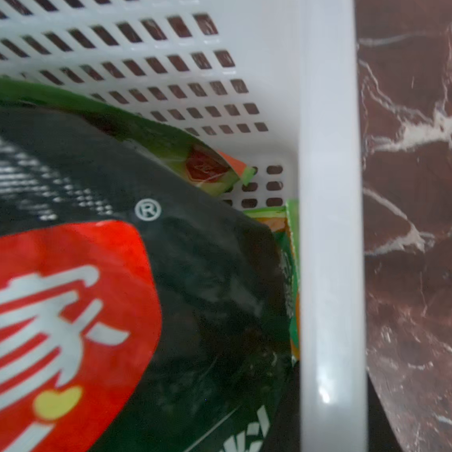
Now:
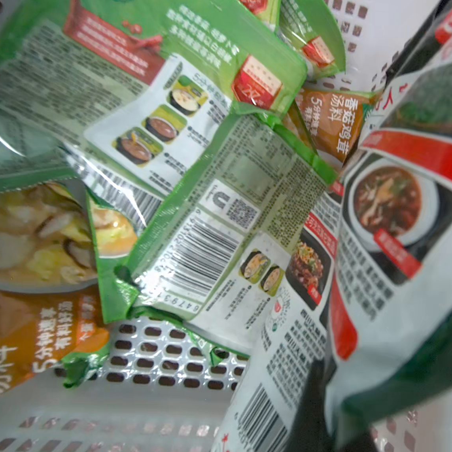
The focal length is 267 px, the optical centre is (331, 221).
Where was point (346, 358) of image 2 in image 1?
moved
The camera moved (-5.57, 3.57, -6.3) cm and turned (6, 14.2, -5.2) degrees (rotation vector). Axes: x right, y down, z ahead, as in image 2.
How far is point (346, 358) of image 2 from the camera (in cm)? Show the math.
Match in image 1: it moved, so can't triangulate
Depth by eye ~ 6.9 cm
